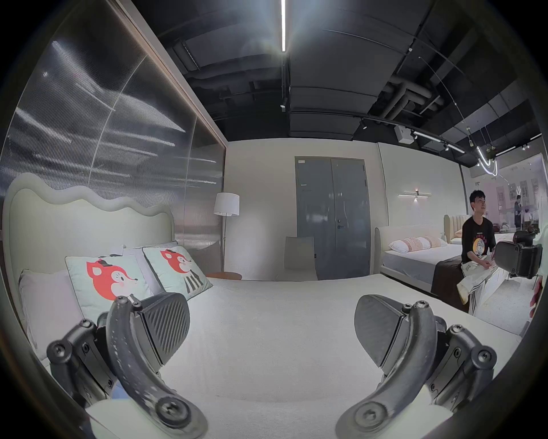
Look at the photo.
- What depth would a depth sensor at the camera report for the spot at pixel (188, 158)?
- about 1.78 meters
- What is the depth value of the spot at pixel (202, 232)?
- about 2.15 meters
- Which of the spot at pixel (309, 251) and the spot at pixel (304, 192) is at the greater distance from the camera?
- the spot at pixel (304, 192)
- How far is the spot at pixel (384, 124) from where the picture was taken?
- about 2.86 meters
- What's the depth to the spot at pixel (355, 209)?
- about 2.82 meters
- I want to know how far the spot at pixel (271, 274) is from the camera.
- about 2.82 meters
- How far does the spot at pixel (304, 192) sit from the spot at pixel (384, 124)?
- about 2.77 meters
